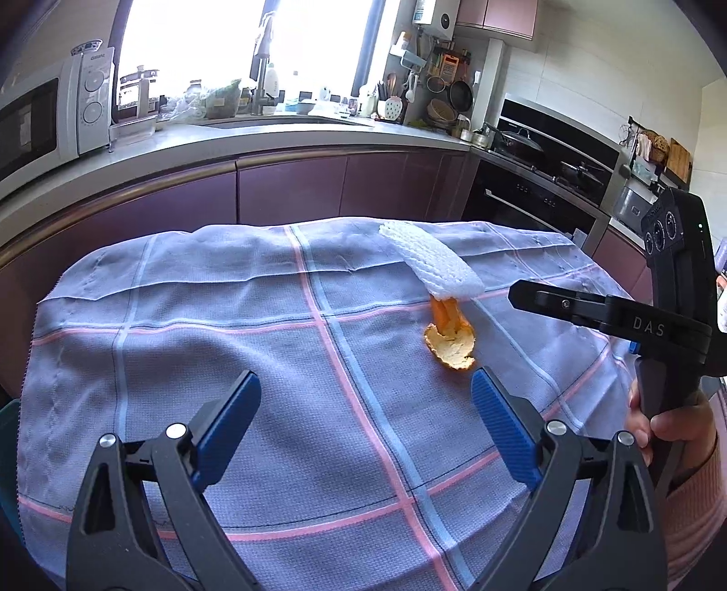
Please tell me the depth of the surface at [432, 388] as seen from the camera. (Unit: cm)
Roughly 19.1 centimetres.

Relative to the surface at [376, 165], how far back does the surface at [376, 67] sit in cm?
Roughly 44.4 centimetres.

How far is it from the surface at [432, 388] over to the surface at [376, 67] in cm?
Roughly 182.2 centimetres.

